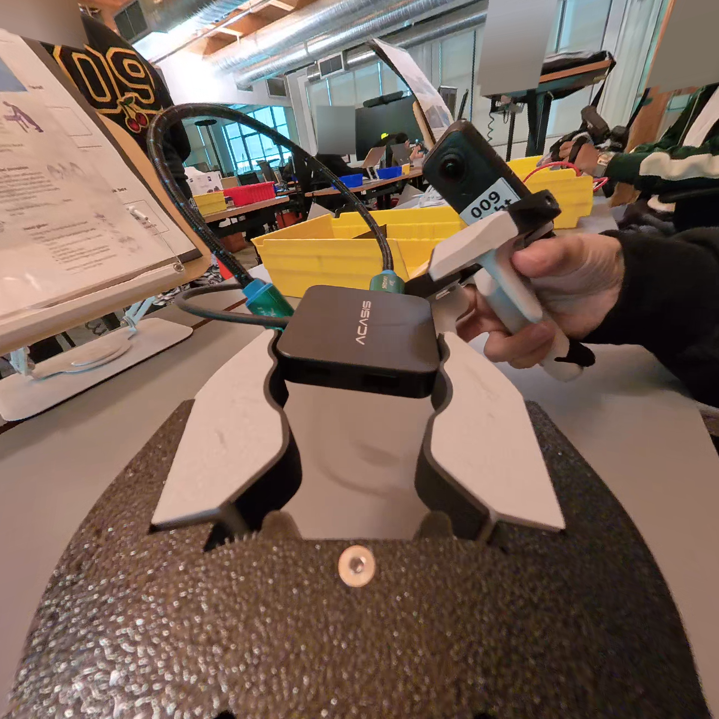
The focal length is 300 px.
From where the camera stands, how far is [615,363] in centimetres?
27.4

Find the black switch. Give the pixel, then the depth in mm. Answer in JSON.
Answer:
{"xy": [358, 327], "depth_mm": 126}

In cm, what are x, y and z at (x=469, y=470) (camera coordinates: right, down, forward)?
(2.5, 2.5, 6.8)

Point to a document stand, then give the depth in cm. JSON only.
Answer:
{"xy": [97, 358], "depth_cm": 41.6}

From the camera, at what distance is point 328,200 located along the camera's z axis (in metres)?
3.431

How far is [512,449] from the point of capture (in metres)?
0.074

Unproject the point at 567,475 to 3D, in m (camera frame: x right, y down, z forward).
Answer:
(0.046, 0.026, 0.067)

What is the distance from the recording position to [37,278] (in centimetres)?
30.1

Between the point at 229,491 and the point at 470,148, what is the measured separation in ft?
0.853

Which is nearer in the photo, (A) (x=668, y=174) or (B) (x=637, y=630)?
(B) (x=637, y=630)

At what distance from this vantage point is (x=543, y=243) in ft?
0.550

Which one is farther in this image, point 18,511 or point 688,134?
point 688,134

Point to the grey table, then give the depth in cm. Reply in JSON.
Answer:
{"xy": [607, 420], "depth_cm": 22.3}

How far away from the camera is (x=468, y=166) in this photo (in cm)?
22.5

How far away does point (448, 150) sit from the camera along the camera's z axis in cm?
22.4

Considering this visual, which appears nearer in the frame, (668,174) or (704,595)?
(704,595)

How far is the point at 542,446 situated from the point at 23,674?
10.48 inches

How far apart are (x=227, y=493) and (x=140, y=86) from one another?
1.631 meters

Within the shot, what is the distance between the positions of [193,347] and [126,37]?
19.868ft

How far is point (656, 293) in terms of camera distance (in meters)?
0.211
